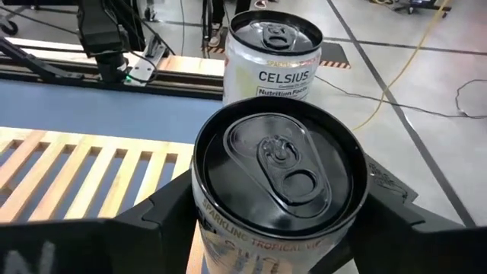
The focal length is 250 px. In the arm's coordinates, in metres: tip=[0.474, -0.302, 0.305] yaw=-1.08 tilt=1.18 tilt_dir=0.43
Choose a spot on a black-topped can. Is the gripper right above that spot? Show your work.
Black-topped can: pixel (278, 171)
Spot straight below the gripper: (270, 179)
Offset right in the image: about -0.003 m
Offset up in the image: about -0.014 m, ignoring height (the point only appears above the landing spot because of the viewpoint)
Image right, in the arm's axes = (cos(yaw), sin(yaw)) = (cos(-1.08), sin(-1.08)) = (0.471, -0.882)
Image up, in the arm's axes = (-sin(yaw), cos(yaw)) = (0.882, 0.471)
Move = offset right * image right + offset up * image up = -0.003 * (0.471, -0.882) + (-0.014) * (0.882, 0.471) = (-0.014, -0.004) m
Goal = tip + move = (0.474, -0.302) + (-0.014, -0.004) = (0.460, -0.306) m
Length of the move = sqrt((-0.014)^2 + (-0.004)^2) = 0.015 m
Lined up (within 0.02 m)? 0.015 < 0.02, so yes
